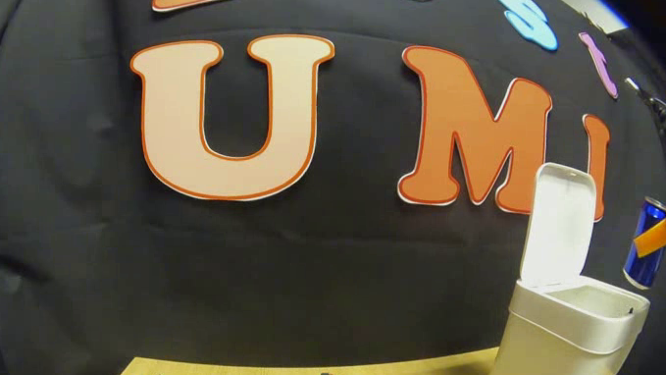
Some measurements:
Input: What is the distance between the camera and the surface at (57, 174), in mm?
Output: ~353 mm
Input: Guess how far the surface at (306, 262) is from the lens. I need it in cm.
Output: ~49.7 cm
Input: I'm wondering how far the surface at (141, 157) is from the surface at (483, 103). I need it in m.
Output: ~0.609 m
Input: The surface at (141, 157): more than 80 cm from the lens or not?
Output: no
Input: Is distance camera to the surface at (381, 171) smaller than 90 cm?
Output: yes
